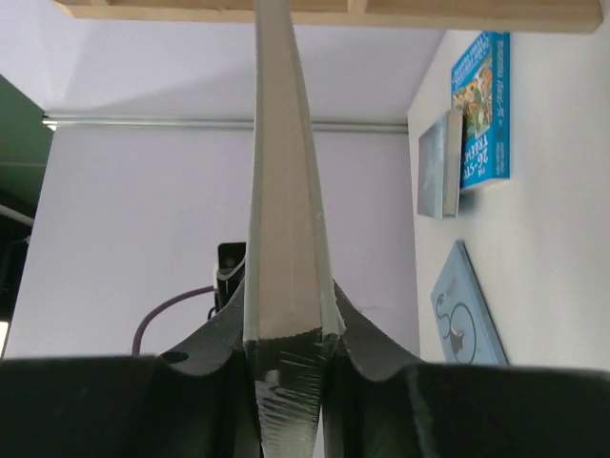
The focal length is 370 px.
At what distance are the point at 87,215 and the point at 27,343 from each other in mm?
320

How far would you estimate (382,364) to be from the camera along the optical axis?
0.224ft

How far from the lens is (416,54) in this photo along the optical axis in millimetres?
735

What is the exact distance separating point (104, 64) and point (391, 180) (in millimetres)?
700

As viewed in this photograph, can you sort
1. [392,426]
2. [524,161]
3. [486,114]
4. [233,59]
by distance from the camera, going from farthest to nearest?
[233,59], [486,114], [524,161], [392,426]

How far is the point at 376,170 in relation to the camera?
954 mm

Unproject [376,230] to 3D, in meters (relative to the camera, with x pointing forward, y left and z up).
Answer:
(0.916, -0.176, 0.004)

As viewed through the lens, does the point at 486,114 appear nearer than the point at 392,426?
No

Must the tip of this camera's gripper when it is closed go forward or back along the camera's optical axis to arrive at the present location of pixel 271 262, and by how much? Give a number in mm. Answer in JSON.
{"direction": "back", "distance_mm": 69}

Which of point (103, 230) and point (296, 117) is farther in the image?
point (103, 230)

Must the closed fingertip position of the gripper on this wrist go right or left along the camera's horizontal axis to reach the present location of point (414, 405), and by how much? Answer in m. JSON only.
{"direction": "right", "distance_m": 0.016}

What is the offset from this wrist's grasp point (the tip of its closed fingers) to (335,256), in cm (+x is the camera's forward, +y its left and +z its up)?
(75.1, -7.8, -3.7)

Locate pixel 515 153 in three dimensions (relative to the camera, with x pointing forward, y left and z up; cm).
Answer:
(43.4, -24.6, 9.2)

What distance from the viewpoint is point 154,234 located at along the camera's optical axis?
2.984 ft

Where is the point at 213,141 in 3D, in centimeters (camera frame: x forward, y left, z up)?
(96.8, 23.6, 23.5)

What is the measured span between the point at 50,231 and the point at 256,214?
102.9 centimetres

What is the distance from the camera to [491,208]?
19.13 inches

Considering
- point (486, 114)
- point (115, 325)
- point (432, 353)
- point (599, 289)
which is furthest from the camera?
point (115, 325)

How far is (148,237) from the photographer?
0.91m

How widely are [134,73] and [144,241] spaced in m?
0.38

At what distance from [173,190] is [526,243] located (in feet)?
2.59

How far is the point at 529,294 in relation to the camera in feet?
1.31

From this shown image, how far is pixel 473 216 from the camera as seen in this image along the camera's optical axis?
0.54 metres

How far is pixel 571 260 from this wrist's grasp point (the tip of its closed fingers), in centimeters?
30.9

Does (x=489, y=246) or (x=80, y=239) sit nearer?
(x=489, y=246)

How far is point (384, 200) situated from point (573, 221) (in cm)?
60.5

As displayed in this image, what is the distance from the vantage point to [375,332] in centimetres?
9.0
